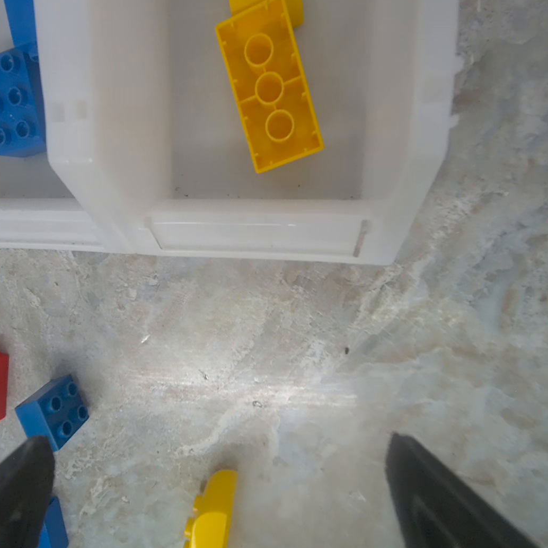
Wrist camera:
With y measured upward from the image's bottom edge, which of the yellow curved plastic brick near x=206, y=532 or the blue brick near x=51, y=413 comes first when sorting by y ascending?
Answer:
the yellow curved plastic brick
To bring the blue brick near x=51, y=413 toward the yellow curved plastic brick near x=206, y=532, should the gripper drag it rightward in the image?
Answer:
yes
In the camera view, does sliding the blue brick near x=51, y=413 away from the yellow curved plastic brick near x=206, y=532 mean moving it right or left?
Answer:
left
